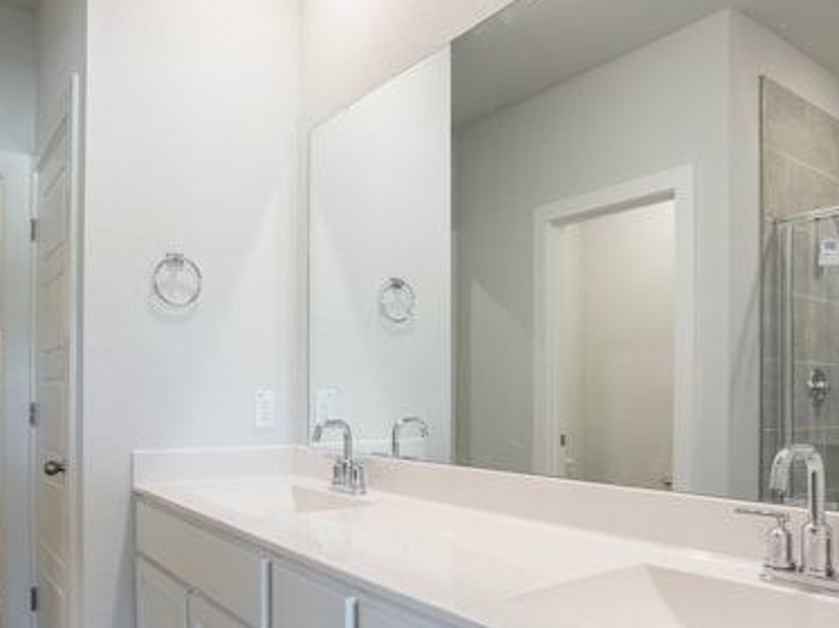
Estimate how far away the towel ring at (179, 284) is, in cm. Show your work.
Edge pixels: (176, 251), (176, 309)
Actual span ≈ 17.4 cm
Apparent span = 309 - 251 = 58 px
Focal length ≈ 700 px
Distance from the camera = focal length × actual span / apparent span = 700 × 17.4 / 58 = 210.0 cm
